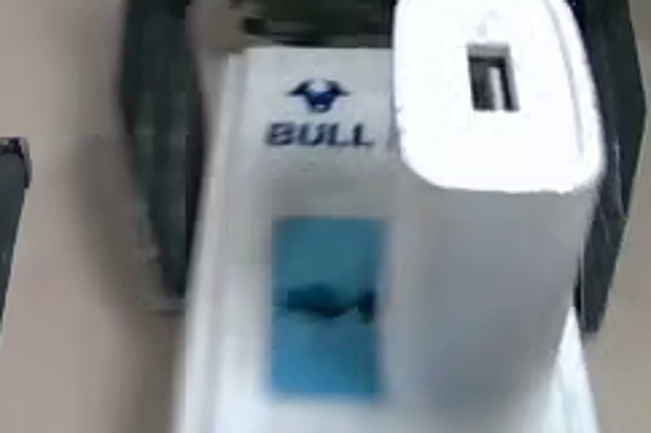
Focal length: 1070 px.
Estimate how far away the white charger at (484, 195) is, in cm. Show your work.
Real size ≈ 2.3 cm
Edges: (396, 192), (595, 201)
Size in pixels = √((595 - 396)² + (201 - 192)²) = 199 px
Depth = focal length · real size / size in pixels = 1070 · 2.3 / 199 = 12.4 cm
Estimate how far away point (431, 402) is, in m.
0.144
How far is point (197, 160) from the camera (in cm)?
20.0
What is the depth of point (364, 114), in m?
0.194
